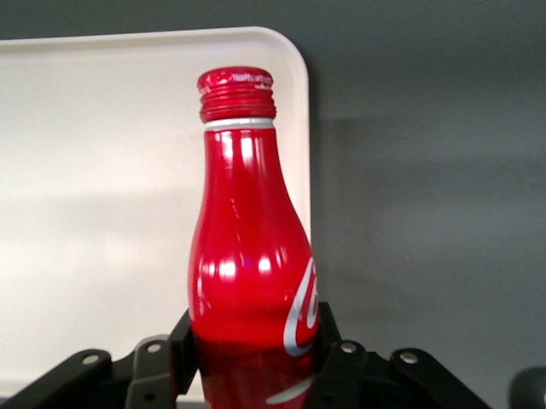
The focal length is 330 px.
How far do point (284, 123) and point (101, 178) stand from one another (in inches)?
5.41

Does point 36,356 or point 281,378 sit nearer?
point 281,378

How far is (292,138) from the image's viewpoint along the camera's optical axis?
220 millimetres

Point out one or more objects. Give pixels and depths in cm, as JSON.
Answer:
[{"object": "coke bottle", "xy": [250, 247], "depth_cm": 11.0}, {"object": "tray", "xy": [94, 170], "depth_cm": 23.5}]

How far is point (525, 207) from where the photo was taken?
218 millimetres

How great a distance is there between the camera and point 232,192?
11.2cm

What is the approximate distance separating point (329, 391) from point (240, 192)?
0.064 metres

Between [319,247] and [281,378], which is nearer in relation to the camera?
[281,378]

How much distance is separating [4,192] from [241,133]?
0.231 meters

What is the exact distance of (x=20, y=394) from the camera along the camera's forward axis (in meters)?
0.085

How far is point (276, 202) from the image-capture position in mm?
115

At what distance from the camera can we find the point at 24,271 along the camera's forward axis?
9.92 inches

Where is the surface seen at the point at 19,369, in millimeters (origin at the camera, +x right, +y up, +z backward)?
(-209, -134, -265)

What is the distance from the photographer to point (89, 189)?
0.238 metres

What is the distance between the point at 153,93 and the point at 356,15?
0.467ft

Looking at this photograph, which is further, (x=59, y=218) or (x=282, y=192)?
(x=59, y=218)

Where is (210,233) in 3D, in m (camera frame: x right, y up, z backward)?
(-0.023, -0.010, -0.114)

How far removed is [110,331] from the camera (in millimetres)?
253
